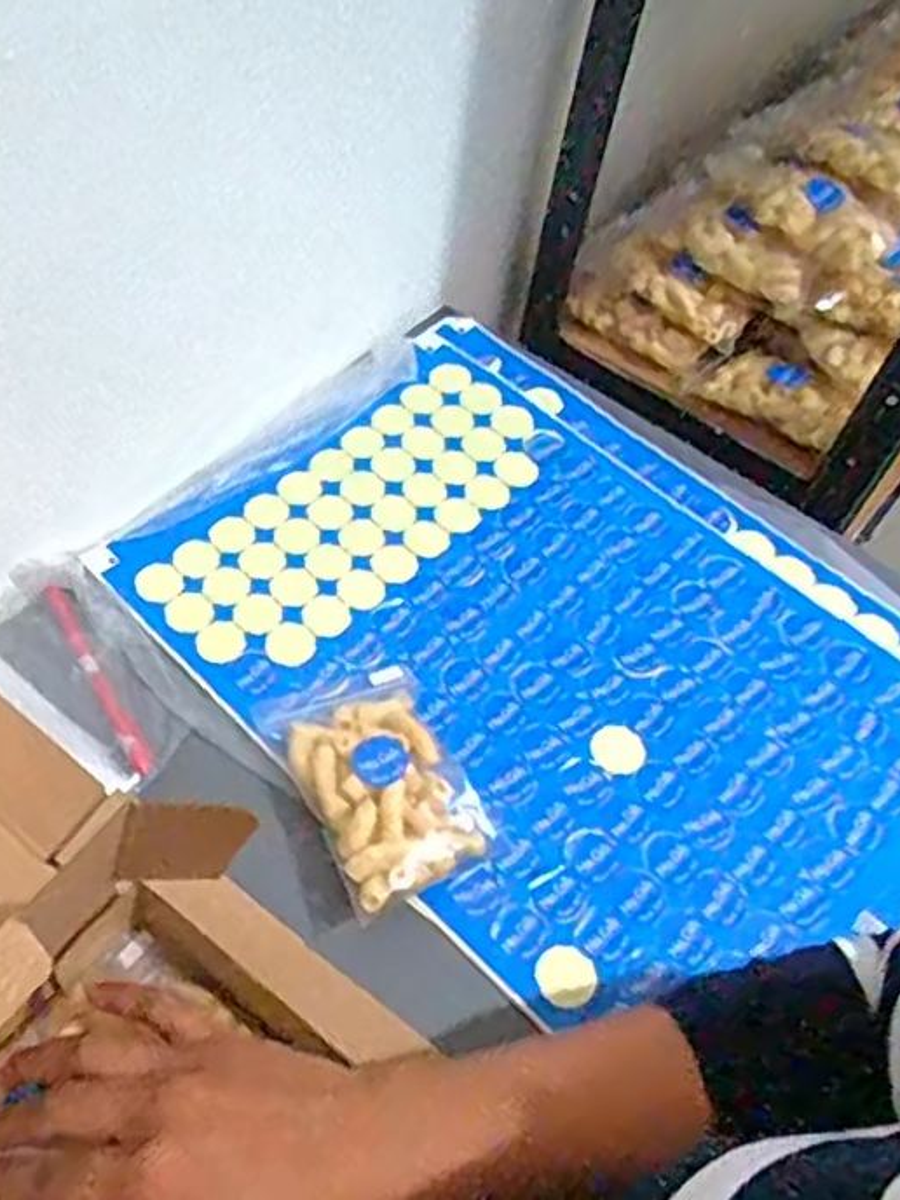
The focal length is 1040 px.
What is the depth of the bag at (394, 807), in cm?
55.9
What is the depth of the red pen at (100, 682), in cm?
60.2
